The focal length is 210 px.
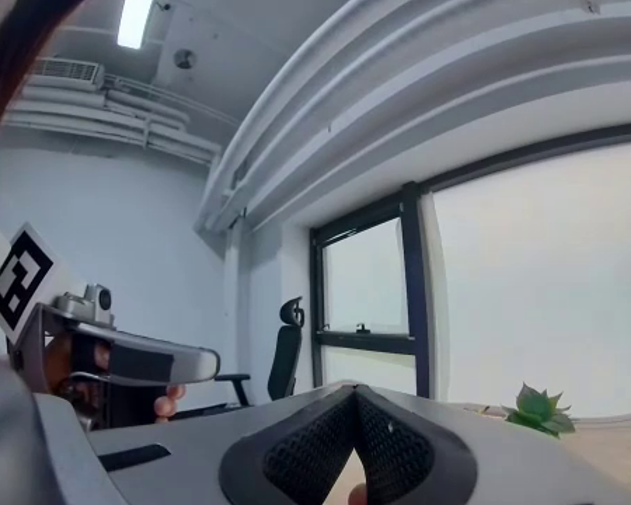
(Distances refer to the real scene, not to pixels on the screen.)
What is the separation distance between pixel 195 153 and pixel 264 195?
3.710ft

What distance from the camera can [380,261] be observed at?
50.08 inches

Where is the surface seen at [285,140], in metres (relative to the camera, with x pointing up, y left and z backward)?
(0.609, 0.174, -1.125)

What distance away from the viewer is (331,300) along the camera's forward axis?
160.4cm

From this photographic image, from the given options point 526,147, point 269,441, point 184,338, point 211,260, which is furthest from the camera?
point 211,260

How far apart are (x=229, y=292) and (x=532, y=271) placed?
2245mm

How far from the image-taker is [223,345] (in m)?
2.026

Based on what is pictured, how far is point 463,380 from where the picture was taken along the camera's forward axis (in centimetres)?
74.7

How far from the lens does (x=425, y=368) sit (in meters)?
0.834

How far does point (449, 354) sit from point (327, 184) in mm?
1199

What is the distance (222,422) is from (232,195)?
73.17 inches

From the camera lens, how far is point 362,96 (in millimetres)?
817

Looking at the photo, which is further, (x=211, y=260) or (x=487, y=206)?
(x=211, y=260)

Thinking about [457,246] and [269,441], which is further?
[457,246]

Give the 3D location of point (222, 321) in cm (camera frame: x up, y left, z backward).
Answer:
(-70.3, 100.1, -210.7)

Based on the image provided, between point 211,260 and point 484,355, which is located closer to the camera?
point 484,355

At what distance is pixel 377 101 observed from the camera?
2.883 feet

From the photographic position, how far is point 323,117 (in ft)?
3.128

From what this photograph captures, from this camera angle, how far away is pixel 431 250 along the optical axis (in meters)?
1.017

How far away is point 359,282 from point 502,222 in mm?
919

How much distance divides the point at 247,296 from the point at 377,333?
1.374 meters

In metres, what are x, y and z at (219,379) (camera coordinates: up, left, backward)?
(-0.822, 0.674, -1.231)

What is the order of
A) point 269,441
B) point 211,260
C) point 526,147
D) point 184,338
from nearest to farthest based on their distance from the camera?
point 269,441 → point 526,147 → point 184,338 → point 211,260
